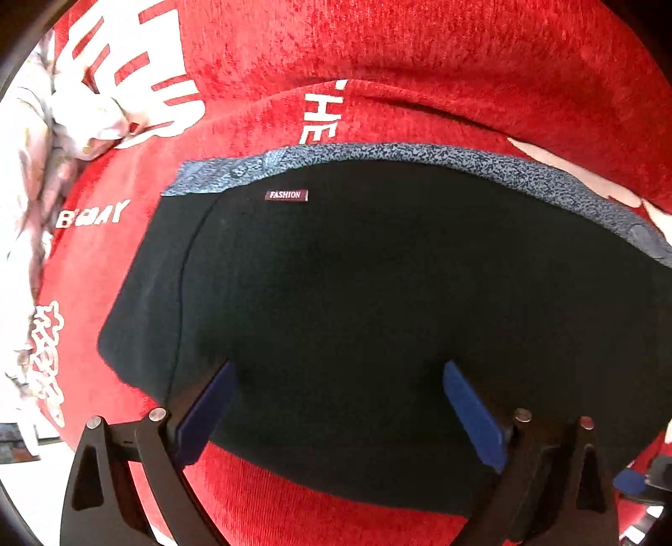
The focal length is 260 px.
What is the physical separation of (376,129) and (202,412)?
0.651 ft

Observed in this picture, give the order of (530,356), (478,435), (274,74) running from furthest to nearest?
(274,74)
(530,356)
(478,435)

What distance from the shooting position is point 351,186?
15.2 centimetres

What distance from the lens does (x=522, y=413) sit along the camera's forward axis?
6.8 cm

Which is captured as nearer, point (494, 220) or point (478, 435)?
point (478, 435)

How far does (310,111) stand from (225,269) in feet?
0.46

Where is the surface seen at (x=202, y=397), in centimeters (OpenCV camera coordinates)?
(-5.5, 4.6, 8.9)

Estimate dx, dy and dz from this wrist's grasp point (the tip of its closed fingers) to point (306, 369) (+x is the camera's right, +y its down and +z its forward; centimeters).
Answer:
(-1.7, 1.1, 0.6)

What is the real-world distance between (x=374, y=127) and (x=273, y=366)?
6.87 inches

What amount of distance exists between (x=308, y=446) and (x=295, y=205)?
0.14 m

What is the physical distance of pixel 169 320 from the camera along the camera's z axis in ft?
0.52

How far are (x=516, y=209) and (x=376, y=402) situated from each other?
5.99 inches

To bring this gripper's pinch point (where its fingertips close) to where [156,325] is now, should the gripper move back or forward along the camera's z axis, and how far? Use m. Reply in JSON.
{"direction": "forward", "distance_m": 0.029}

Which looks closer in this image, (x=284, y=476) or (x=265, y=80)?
(x=284, y=476)

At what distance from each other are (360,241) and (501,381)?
0.372ft

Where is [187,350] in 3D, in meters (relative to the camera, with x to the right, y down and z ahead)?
(-0.101, 0.044, 0.150)

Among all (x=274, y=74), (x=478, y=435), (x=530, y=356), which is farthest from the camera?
(x=274, y=74)

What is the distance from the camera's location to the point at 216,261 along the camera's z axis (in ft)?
0.52

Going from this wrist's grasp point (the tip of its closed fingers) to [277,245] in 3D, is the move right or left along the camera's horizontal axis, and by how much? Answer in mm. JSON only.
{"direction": "left", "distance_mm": 35}

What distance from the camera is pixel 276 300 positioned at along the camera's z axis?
14.9 centimetres

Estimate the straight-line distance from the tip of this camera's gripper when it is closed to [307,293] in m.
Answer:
0.04

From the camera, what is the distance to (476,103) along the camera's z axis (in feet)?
0.43

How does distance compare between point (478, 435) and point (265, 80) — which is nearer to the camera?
point (478, 435)

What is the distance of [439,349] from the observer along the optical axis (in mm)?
128

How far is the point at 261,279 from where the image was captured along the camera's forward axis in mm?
151

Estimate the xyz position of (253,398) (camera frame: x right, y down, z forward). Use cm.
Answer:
(-4.8, 6.5, 13.3)

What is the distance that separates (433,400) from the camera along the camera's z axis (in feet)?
0.39
